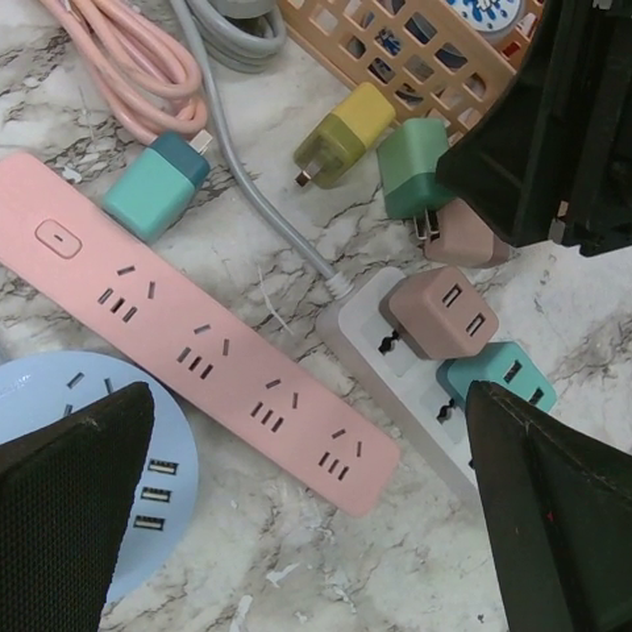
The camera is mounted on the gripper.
Is the horizontal gap from the blue round socket hub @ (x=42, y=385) to the right edge bigger than half the image width?
1: yes 2: no
Answer: 1
To grab the green plug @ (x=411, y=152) from the side while staying clear of the blue round socket hub, approach from its right or left side, camera's view?
1: left 2: right
Answer: 2
To stop the green plug from being pushed sideways into the long pink power strip, which side of the green plug should a stopper go on, left or right, as the camera sees it?
1: right 2: left
Answer: 2
Sweeping a ruler's edge bottom-to-top across the picture, which object does it meet first, the green plug or the blue round socket hub?
1: the blue round socket hub 2: the green plug
Answer: 1
